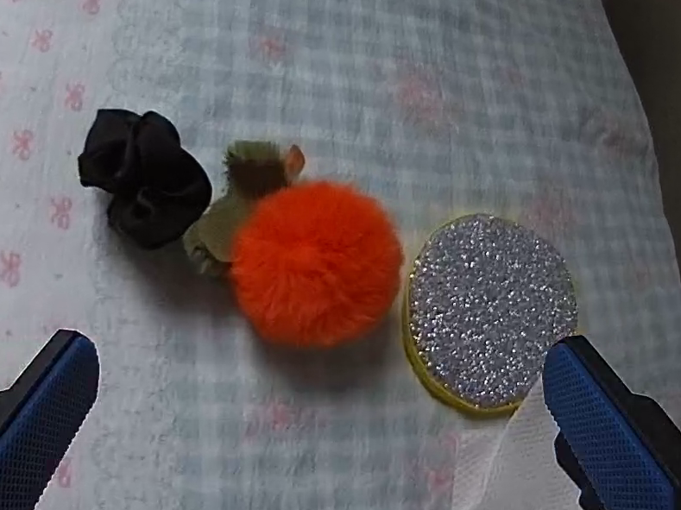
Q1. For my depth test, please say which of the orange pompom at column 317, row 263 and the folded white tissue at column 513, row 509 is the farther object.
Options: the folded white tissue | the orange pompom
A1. the folded white tissue

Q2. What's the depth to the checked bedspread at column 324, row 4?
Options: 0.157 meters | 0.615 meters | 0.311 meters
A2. 0.311 meters

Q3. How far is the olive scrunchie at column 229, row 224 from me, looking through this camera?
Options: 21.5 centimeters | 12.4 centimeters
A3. 21.5 centimeters

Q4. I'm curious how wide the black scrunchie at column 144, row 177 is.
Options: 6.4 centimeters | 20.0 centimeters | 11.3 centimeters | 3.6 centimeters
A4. 3.6 centimeters

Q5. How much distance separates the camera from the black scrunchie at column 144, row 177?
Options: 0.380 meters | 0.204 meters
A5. 0.204 meters

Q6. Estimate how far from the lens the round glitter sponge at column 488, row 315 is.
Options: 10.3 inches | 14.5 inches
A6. 10.3 inches

